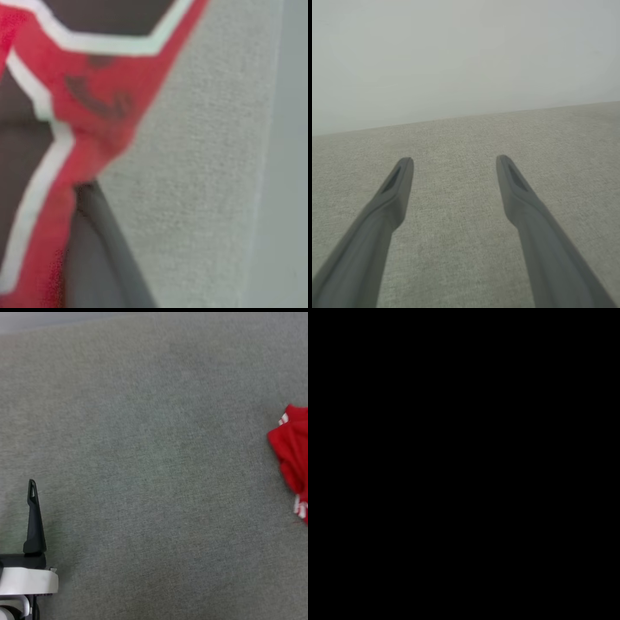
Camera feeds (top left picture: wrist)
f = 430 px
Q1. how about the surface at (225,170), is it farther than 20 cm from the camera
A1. Yep.

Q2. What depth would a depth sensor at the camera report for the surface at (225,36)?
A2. Around 28.4 cm.

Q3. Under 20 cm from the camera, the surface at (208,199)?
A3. Nope.

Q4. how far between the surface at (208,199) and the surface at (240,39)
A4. About 10.3 cm.

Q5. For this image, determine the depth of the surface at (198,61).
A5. About 27.3 cm.

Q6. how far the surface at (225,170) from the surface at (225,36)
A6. 8.3 cm or so.

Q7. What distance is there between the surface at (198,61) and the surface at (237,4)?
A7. That's roughly 5.0 cm.

